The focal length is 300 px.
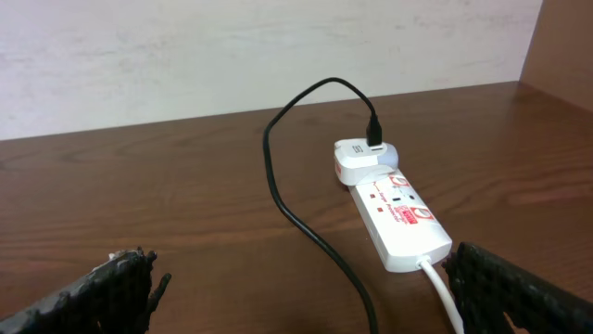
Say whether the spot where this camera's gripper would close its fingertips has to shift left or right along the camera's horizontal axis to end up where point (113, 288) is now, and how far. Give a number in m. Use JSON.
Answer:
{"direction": "left", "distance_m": 0.047}

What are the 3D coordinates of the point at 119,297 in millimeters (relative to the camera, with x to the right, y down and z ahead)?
(-47, 35, 80)

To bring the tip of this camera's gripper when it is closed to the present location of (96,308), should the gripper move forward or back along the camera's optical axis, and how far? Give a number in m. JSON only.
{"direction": "back", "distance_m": 0.023}

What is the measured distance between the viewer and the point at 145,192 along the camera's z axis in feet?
1.300

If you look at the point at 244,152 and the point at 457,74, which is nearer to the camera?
the point at 244,152

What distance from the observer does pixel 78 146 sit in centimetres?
53.3

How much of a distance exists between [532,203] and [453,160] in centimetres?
10.3

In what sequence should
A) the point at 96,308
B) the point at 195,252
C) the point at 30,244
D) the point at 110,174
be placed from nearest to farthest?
the point at 96,308 < the point at 195,252 < the point at 30,244 < the point at 110,174

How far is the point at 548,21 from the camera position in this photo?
1.794 ft

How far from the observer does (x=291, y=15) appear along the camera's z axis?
523 millimetres

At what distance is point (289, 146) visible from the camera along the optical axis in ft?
1.533

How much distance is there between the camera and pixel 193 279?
27.7cm

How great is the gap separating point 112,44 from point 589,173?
72.0 centimetres

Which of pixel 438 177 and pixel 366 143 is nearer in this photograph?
pixel 366 143

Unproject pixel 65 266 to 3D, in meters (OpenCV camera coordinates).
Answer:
(-0.233, 0.103, 0.303)

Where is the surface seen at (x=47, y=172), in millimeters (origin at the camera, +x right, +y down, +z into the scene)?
(-383, 10, 464)

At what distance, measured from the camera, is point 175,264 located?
293mm

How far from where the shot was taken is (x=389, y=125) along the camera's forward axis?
0.497 meters

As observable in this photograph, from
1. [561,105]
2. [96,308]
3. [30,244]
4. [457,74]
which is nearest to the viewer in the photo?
[96,308]

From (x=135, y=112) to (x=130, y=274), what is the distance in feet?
1.900

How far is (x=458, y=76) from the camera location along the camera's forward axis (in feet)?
2.042

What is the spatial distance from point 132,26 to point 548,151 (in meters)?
0.662

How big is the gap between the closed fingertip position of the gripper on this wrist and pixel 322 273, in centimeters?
18.8

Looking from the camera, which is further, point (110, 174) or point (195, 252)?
point (110, 174)

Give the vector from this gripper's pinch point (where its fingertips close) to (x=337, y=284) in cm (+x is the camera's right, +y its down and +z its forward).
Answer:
(3.8, 6.8, 16.5)

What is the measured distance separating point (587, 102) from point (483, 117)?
0.170 meters

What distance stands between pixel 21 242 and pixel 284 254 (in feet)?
0.995
